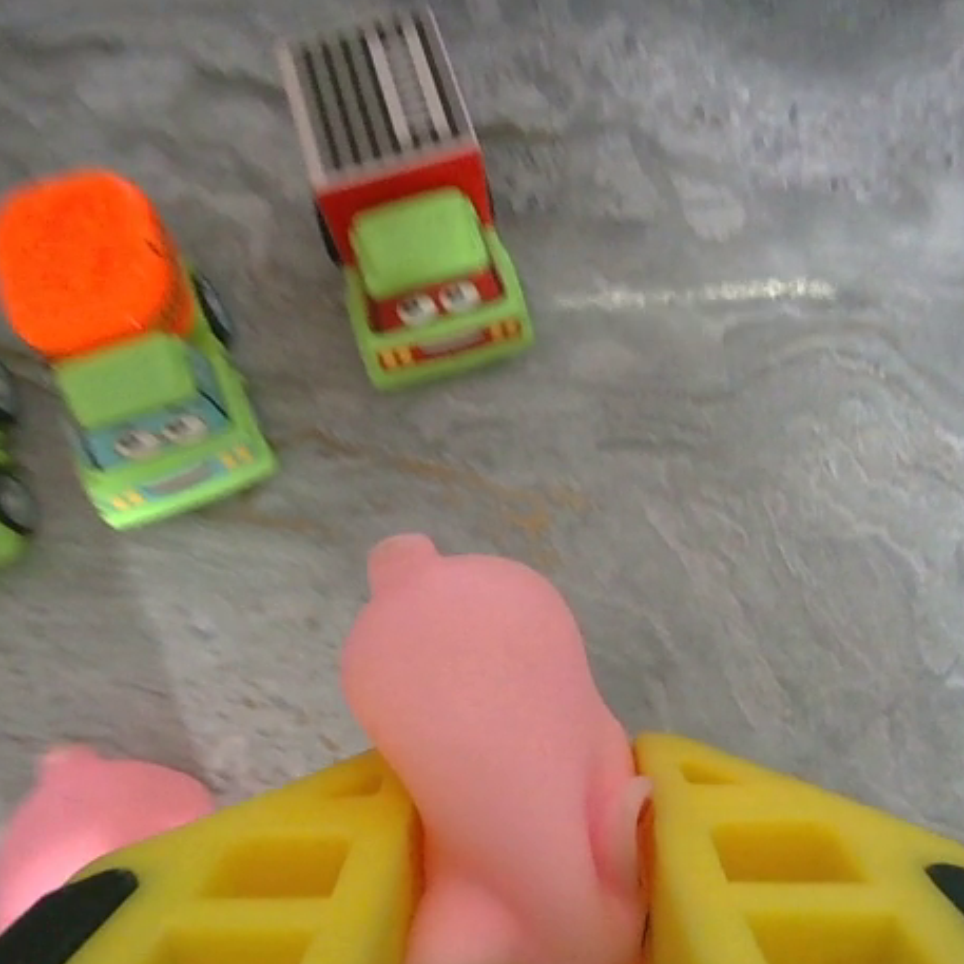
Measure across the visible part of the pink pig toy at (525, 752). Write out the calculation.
Physical size ≈ 2.2 cm
Edges: (401, 779), (624, 732)
Size in pixels = √((624 − 401)² + (779 − 732)²) = 228 px
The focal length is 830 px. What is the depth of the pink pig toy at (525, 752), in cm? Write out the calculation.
Depth = focal length × physical size / size in pixels = 830 × 2.2 / 228 = 8.0 cm
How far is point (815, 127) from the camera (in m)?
0.16
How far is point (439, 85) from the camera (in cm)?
12.6
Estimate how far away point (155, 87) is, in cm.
17.4
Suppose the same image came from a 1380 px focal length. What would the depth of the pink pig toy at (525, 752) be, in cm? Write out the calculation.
Depth = focal length × physical size / size in pixels = 1380 × 2.2 / 228 = 13.3 cm
